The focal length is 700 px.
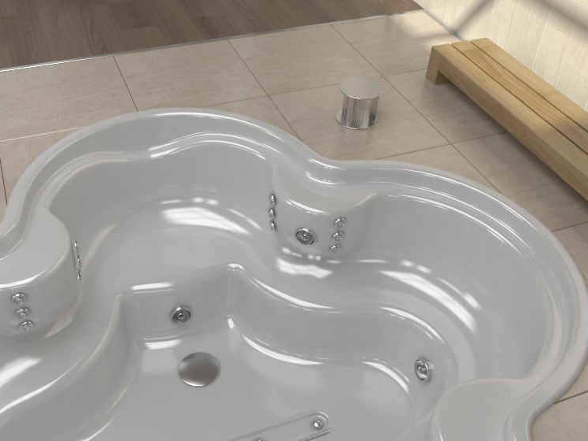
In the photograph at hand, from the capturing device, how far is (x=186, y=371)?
8.05 feet

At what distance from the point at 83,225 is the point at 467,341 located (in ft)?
4.53

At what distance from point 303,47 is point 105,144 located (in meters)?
1.01

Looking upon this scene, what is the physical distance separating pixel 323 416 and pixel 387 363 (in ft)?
1.02

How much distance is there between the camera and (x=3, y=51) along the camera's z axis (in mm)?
2806

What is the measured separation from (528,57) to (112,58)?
1.67 meters

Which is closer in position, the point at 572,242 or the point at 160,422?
the point at 572,242

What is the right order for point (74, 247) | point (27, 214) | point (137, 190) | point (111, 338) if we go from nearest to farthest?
point (27, 214) → point (111, 338) → point (74, 247) → point (137, 190)

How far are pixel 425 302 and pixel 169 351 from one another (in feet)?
3.03

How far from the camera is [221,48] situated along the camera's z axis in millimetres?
2937

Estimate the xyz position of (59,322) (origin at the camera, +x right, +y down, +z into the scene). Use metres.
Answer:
(-0.75, 0.33, 2.23)

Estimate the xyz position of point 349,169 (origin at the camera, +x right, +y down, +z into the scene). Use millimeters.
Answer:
(182, -169, 2327)

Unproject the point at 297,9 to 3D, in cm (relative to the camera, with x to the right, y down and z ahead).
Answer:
(2, -100, 328)

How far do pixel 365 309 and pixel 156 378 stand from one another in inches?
30.0

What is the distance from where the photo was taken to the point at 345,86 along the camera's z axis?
8.20 ft

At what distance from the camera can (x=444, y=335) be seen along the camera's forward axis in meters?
2.35

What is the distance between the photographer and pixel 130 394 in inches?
93.5

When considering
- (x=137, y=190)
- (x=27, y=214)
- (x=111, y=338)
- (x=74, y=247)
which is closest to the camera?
(x=27, y=214)

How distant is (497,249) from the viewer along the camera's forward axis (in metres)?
2.24

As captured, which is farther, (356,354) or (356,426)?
(356,354)

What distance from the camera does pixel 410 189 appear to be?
2364mm

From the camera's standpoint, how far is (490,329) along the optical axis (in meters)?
2.33
